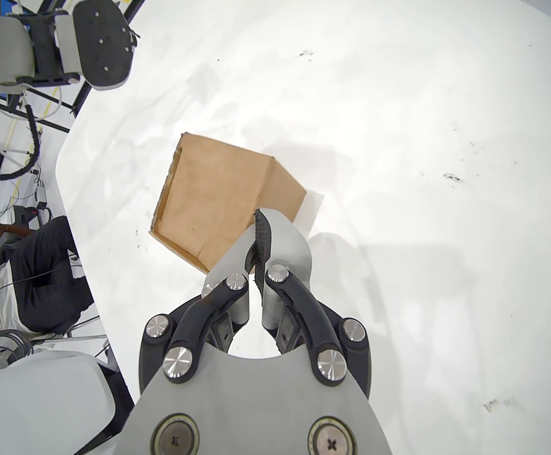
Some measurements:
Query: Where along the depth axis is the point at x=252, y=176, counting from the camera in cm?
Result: about 11.5 centimetres
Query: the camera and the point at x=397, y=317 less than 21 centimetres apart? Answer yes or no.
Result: yes
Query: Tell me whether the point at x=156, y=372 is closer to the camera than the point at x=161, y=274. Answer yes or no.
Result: yes
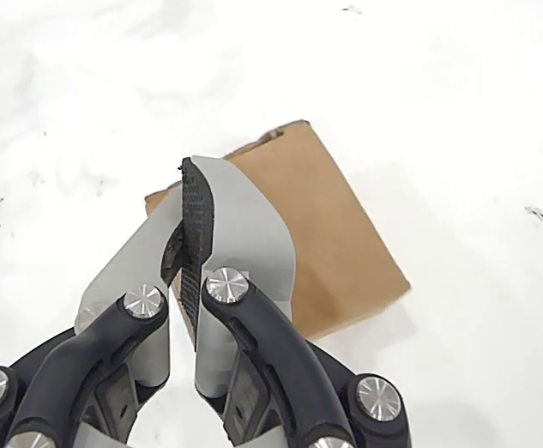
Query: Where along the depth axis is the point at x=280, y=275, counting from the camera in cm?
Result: about 9.9 centimetres
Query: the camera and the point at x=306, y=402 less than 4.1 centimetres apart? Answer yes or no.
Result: no
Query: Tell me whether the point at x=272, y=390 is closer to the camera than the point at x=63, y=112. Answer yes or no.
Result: yes
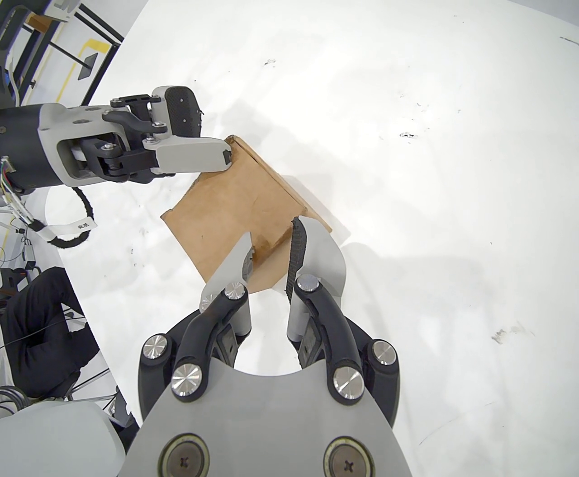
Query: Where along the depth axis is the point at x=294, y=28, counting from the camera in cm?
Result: about 23.0 centimetres
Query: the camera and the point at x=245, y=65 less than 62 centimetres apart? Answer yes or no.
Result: yes
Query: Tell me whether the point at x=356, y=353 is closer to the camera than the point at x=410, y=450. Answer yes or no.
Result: yes
